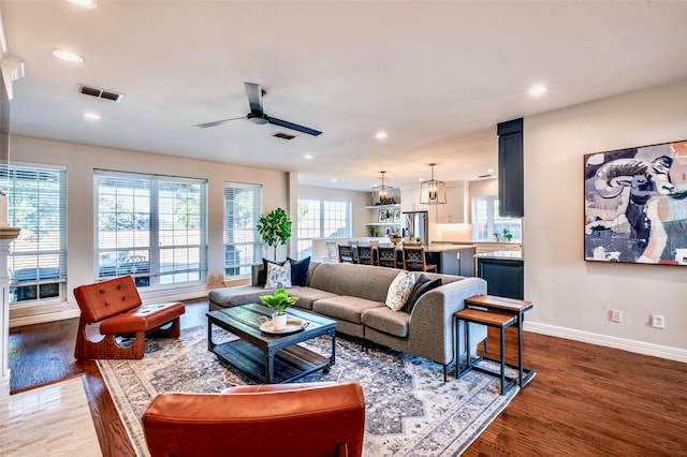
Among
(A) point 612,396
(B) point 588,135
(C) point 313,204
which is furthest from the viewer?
(C) point 313,204

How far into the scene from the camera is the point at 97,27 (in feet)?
7.10

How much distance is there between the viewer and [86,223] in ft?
16.7

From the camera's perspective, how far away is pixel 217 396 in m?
0.92

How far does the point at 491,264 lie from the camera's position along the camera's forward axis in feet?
14.9

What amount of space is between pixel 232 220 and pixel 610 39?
6407 millimetres

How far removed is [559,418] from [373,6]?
300 centimetres

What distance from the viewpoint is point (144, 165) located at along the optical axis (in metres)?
5.65

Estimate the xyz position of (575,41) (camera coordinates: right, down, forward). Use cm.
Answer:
(172, -139, 234)

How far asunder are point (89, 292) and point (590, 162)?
5.62 m

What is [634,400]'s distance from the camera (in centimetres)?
239

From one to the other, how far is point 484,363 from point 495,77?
8.86 ft

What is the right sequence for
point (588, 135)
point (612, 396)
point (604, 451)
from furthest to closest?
point (588, 135), point (612, 396), point (604, 451)

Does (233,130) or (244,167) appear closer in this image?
(233,130)

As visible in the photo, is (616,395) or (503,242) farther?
(503,242)

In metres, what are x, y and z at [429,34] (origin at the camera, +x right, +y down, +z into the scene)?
(0.62, -1.38, 2.25)

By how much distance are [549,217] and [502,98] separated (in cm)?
155

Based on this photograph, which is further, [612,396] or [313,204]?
[313,204]

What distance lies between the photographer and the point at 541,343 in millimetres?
3545

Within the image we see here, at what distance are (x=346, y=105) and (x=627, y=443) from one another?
3576 millimetres

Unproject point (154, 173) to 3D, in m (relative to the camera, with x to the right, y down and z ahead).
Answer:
(-3.45, -1.01, 5.75)

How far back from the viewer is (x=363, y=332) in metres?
3.36

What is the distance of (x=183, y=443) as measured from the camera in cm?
87
